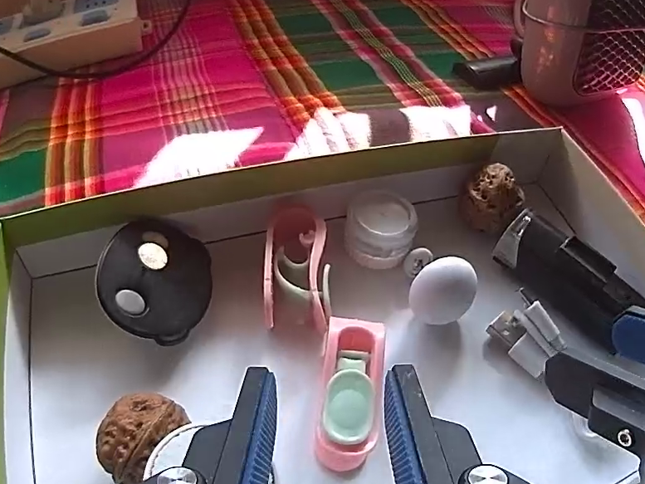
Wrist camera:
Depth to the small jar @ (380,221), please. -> 189 mm
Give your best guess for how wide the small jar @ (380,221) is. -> 26 mm
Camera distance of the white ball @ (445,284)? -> 170 mm
